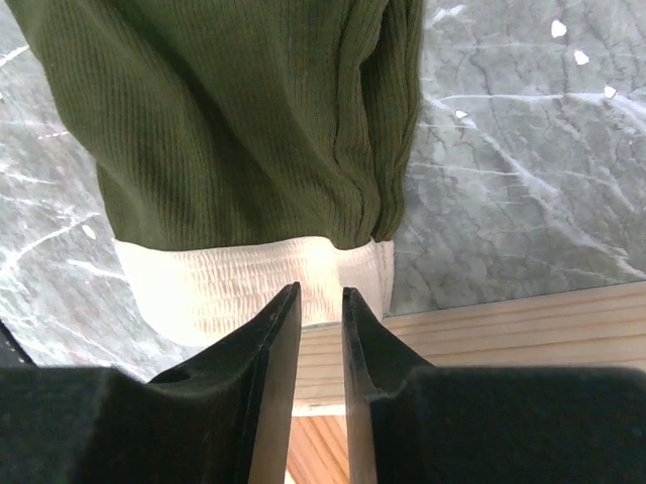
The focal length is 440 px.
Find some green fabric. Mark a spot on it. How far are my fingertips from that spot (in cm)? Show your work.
Where the fingertips would meet: pixel (319, 295), depth ~ 14.9 cm
Green fabric: pixel (237, 103), depth ~ 14.8 cm
Ahead = object depth - fingertip depth = 14.8 - 14.9 = -0.1 cm
Right of the fingertips ~ -2.8 cm
Down from the fingertips ~ -6.5 cm
Total distance = sqrt(ahead**2 + right**2 + down**2) = sqrt((-0.1)**2 + (-2.8)**2 + (-6.5)**2) = 7.1 cm
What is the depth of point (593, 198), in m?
0.145
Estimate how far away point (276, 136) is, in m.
0.152
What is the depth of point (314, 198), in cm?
15.7
